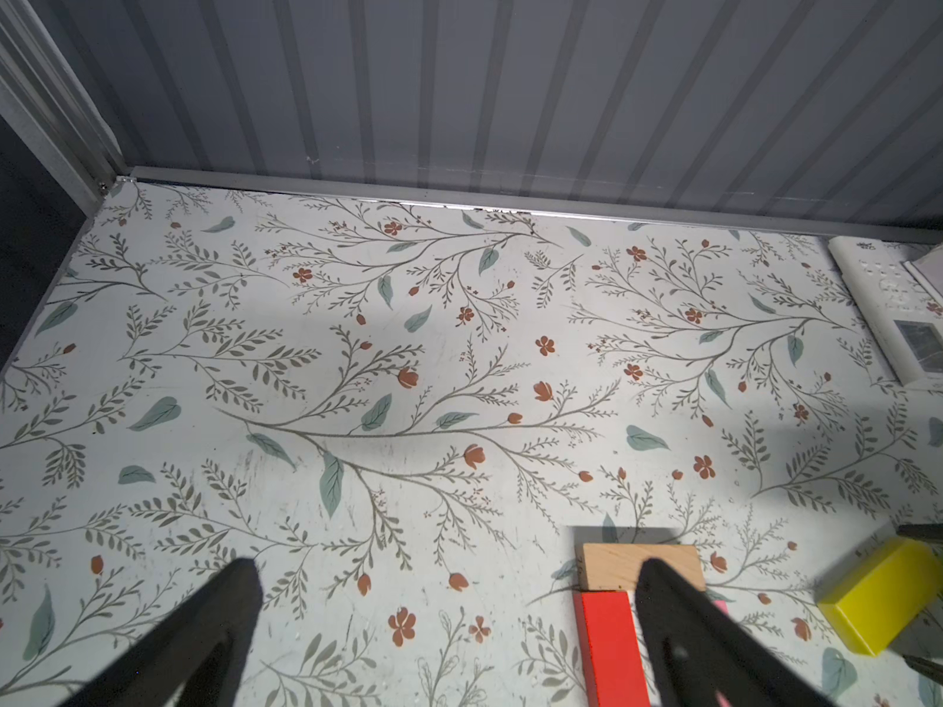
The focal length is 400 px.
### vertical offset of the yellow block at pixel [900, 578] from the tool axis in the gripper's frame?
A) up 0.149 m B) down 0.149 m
B

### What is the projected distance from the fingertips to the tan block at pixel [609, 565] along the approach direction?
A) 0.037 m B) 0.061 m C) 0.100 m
C

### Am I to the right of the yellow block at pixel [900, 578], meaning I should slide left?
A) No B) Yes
A

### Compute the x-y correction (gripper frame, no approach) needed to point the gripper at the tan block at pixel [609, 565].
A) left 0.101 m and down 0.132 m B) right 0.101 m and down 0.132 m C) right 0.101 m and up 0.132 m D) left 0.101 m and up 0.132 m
B

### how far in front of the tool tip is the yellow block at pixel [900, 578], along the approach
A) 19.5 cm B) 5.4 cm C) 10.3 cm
C

